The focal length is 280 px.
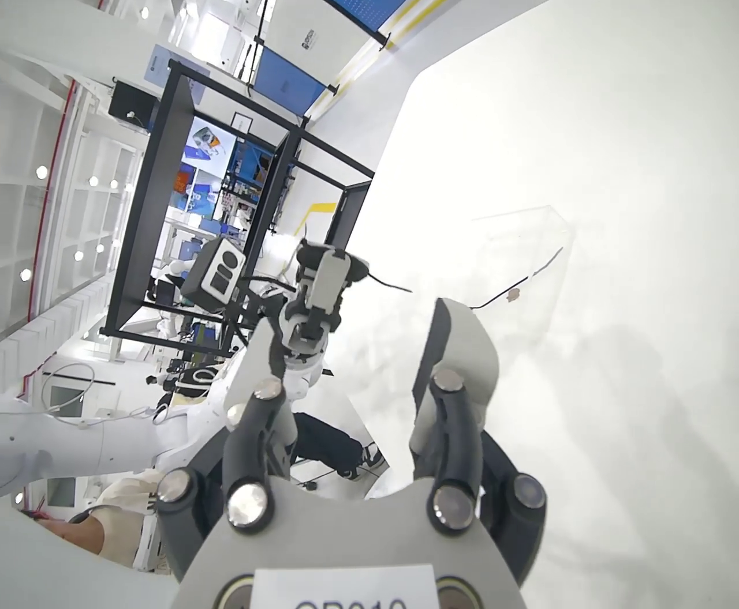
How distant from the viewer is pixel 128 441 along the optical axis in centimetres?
42.0

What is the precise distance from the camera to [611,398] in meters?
0.18

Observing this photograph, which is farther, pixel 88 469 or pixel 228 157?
pixel 228 157

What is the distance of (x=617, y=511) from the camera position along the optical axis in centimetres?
16.3

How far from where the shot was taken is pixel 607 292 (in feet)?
0.66

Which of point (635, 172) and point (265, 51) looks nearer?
point (635, 172)

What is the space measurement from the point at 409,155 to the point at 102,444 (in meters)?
0.68

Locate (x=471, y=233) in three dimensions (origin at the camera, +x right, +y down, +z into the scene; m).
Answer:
(0.131, -0.085, 0.327)

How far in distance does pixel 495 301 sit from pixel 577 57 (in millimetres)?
279

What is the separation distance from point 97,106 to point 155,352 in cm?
321.8

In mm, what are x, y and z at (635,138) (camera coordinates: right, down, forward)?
(224, -138, 204)

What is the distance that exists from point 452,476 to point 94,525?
101.3 centimetres

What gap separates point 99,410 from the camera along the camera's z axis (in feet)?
8.74

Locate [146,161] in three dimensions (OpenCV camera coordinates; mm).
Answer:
(-560, -378, 690)

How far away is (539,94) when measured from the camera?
0.29m

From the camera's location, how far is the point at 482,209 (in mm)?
324

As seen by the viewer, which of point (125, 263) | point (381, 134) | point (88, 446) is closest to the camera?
point (88, 446)

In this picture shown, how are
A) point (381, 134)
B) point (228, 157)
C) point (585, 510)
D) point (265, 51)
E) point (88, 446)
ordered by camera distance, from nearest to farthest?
point (585, 510), point (88, 446), point (381, 134), point (265, 51), point (228, 157)

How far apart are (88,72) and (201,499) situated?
4924 millimetres

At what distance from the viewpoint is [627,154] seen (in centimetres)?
20.7

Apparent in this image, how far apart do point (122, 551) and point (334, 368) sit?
721 mm

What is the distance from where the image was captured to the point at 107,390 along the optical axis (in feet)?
9.06

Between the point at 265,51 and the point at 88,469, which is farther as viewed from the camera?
the point at 265,51
